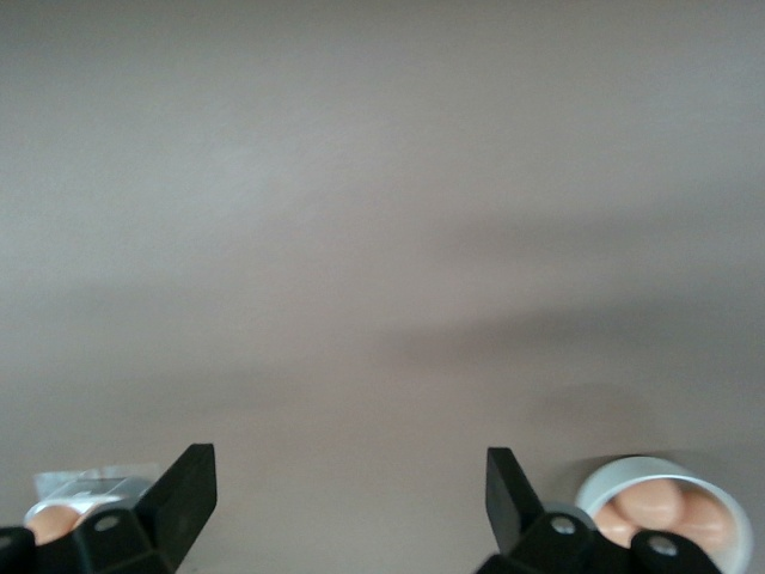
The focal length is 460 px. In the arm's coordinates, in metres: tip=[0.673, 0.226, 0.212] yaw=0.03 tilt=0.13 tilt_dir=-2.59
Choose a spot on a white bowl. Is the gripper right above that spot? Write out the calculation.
White bowl: pixel (623, 472)
Spot straight below the gripper: (399, 314)
Error right in the image ≈ 0.175 m
Error up in the image ≈ -0.119 m
Image right, in the arm's axes = (cos(yaw), sin(yaw)) = (cos(0.03), sin(0.03)) = (1.000, 0.030)
Image up, in the arm's axes = (-sin(yaw), cos(yaw)) = (-0.030, 1.000)
Move = error right × image right + error up × image up = 0.175 × (1.000, 0.030) + (-0.119) × (-0.030, 1.000) = (0.179, -0.114) m
Target = tip + move = (0.673, 0.226) + (0.179, -0.114) = (0.852, 0.112) m
Length of the move = √(0.179² + (-0.114)²) = 0.212 m
Lined up (within 0.02 m)? 0.212 ≥ 0.02, so no
